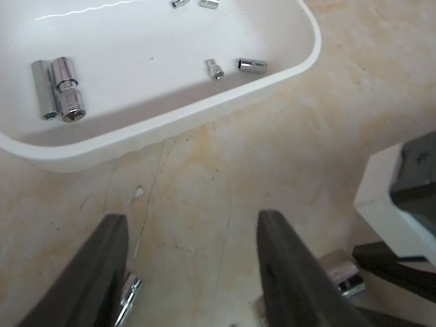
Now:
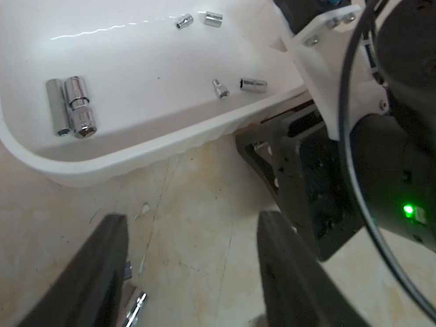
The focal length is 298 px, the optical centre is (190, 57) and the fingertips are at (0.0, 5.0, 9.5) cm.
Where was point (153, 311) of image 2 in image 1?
[149, 296]
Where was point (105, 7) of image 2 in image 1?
out of view
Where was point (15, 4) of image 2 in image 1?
out of view
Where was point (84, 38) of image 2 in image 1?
[73, 17]
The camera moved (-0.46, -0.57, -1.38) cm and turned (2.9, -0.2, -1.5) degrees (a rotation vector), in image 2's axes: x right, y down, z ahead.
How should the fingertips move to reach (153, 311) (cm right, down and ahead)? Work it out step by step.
Match in image 1: (149, 296)
Lens distortion: small
Corrected for the turn = (149, 296) rotated by (-2.9, 0.2, 1.5) degrees = (142, 321)
Shift in x = 142 - 153 = -11 px
Pixels from centre = 142 - 190 = -48 px
Depth = (focal length * move right - pixels from centre * move ahead) / shift = (298 * (-0.46) - (-48) * (-1.38)) / (-11) = (-137.08 - 66.24) / (-11) = -203.32 / (-11) = 18.5 cm
Right of the camera ≈ -2.3 cm
Down from the camera ≈ 14.8 cm
Offset = (right, down, depth) - fingertips = (-2.3, 14.8, 18.5) - (0.0, 5.0, 9.5) = (-2.3, 9.8, 9.0) cm
Is that point where the fingertips would close? no
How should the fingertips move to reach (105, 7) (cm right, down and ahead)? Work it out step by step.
Match in image 1: out of view, so can't triangulate
Depth by eye ≈ 28.6 cm
Right of the camera ≈ -8.2 cm
Down from the camera ≈ -4.5 cm
Offset = (right, down, depth) - fingertips = (-8.2, -4.5, 28.6) - (0.0, 5.0, 9.5) = (-8.2, -9.5, 19.1) cm
Is that point where the fingertips would close? no
